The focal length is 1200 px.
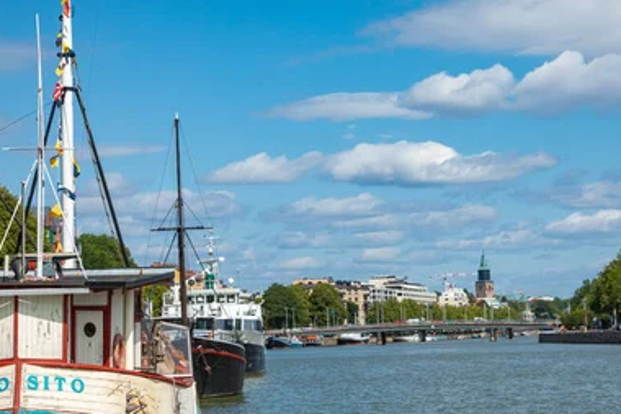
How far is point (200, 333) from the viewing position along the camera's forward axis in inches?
3099

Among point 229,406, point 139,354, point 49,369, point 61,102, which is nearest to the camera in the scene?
point 49,369

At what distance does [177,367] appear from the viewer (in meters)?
27.9

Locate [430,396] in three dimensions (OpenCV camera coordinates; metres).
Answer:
(6.28, 9.92, 62.26)

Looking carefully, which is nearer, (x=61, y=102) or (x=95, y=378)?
(x=95, y=378)

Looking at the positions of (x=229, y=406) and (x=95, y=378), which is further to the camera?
(x=229, y=406)

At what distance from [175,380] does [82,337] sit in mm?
2277

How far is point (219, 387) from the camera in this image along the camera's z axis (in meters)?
61.5

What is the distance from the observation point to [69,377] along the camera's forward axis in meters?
21.8

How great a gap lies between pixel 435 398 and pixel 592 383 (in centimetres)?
1380

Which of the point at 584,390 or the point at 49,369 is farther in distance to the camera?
the point at 584,390

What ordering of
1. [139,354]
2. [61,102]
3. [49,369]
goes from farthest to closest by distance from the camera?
[61,102]
[139,354]
[49,369]

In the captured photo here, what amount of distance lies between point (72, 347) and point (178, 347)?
477 centimetres

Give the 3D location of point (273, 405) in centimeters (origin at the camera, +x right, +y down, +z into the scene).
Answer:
(-181, 970, 5854)

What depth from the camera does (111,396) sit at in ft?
73.5

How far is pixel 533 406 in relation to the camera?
52.5m

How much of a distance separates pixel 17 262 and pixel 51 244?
11.1m

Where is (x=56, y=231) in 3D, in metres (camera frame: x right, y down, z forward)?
(-6.74, 0.66, 31.98)

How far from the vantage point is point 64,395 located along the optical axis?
71.1ft

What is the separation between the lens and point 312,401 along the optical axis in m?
61.1

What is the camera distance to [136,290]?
89.3 feet

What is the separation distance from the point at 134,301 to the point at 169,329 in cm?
284

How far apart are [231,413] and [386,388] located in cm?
2126
